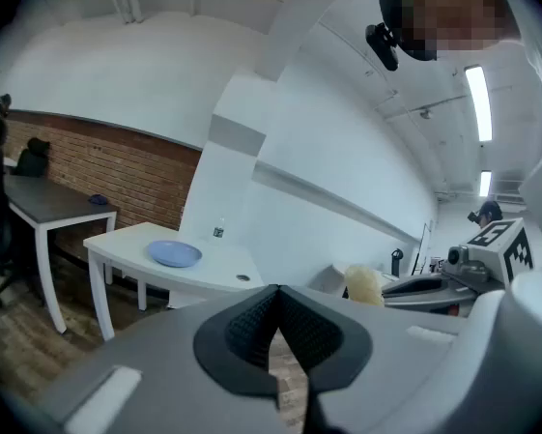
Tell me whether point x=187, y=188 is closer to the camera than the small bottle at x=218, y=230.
No
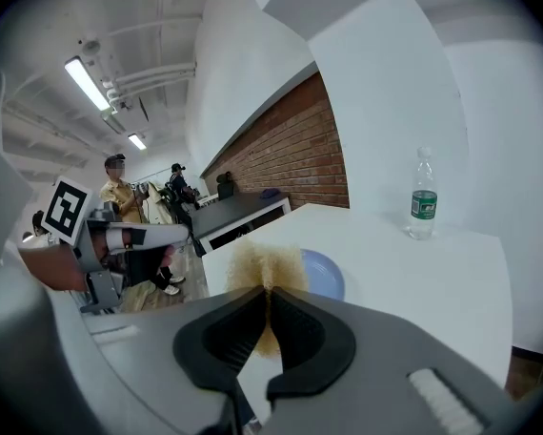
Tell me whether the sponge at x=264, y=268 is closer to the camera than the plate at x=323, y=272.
Yes
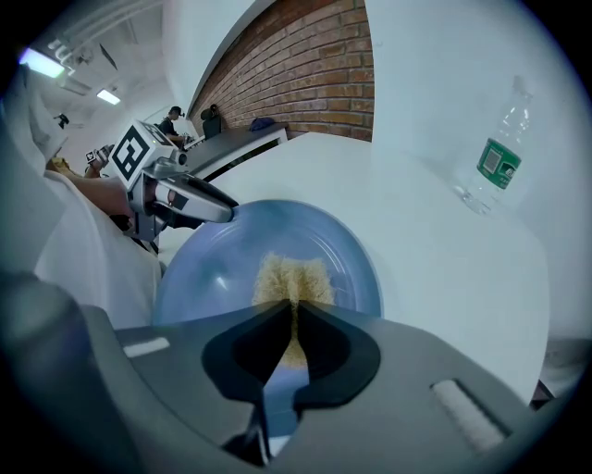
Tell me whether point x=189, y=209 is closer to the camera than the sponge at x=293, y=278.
No
